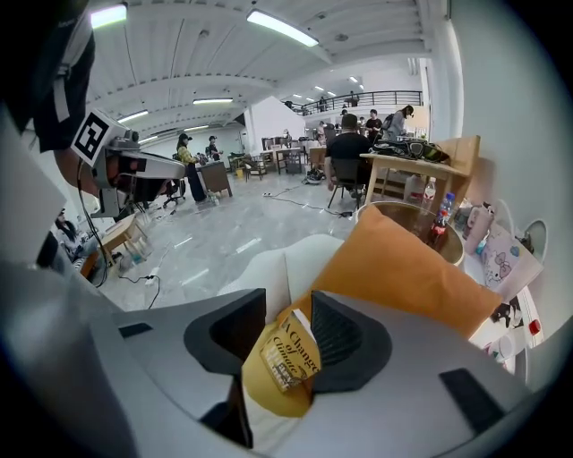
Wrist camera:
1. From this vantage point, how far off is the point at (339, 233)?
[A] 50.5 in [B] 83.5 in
[A]
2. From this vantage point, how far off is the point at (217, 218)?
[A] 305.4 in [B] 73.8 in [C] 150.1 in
[B]
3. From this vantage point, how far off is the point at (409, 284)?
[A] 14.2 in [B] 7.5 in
[B]
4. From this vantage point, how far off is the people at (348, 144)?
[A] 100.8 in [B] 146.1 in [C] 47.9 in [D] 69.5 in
[C]
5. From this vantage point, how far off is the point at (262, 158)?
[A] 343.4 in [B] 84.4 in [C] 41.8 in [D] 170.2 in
[D]
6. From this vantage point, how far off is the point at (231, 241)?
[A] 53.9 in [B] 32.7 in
[A]
